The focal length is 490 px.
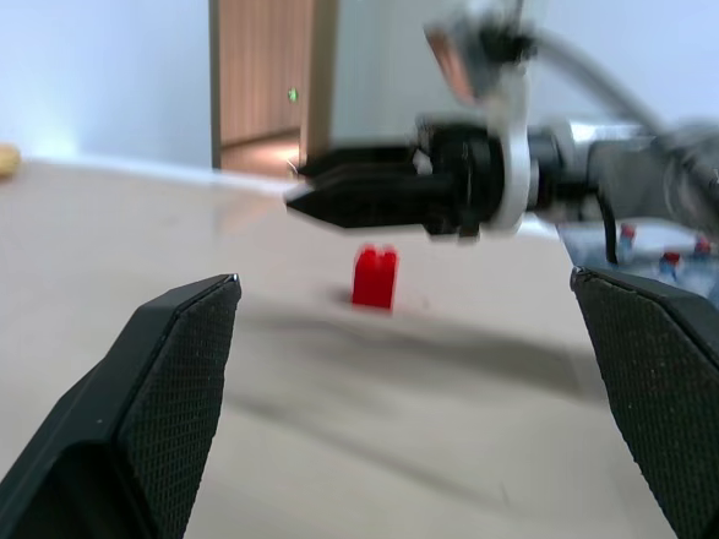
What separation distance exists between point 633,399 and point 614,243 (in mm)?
233

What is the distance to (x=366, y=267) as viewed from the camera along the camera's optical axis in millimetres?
359

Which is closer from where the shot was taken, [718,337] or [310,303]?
[718,337]

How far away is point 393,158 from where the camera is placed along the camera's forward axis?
0.953ft

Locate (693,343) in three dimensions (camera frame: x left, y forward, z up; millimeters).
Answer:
(-47, 66, -10)

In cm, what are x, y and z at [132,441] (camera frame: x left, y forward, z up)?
(2.8, 5.9, -2.1)

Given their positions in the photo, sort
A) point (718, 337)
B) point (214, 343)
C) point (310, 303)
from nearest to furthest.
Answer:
point (718, 337) < point (214, 343) < point (310, 303)

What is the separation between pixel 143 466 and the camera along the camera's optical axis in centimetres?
6.2

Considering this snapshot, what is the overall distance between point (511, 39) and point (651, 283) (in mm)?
181

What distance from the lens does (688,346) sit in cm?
6.7

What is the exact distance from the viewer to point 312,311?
359 millimetres

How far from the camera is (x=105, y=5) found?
84.7 centimetres

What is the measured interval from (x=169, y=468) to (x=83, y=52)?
98.0cm

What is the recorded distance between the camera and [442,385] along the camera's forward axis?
28.1 cm

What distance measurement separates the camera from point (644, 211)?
0.874 feet

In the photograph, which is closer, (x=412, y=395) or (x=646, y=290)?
(x=646, y=290)

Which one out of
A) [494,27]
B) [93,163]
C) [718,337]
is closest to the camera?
[718,337]

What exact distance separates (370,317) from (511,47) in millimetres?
203

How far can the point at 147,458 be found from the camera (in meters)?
0.062

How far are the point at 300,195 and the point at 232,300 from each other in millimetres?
162

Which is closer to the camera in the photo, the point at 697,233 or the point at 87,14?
the point at 697,233

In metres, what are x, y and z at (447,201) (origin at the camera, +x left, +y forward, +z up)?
(-0.047, 0.258, 0.036)

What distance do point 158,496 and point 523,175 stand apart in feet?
0.767
